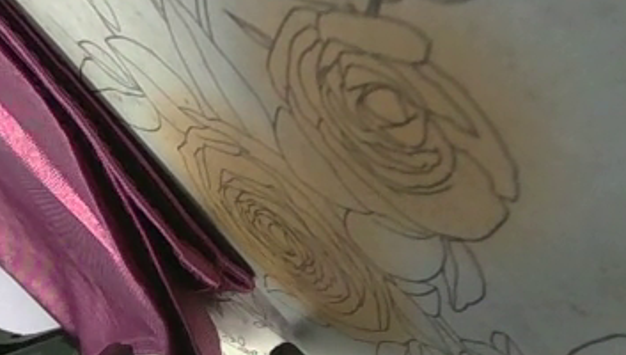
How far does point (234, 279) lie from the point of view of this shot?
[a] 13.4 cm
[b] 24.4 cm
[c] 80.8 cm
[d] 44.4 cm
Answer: [a] 13.4 cm
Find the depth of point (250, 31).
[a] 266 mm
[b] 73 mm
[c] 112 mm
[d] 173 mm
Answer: [b] 73 mm
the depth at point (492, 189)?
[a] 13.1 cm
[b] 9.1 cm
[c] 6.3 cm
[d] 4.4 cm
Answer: [c] 6.3 cm
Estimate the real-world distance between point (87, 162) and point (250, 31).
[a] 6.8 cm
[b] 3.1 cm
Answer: [a] 6.8 cm
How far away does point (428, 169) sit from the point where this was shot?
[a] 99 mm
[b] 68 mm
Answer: [b] 68 mm
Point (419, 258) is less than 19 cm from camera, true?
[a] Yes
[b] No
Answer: [a] Yes
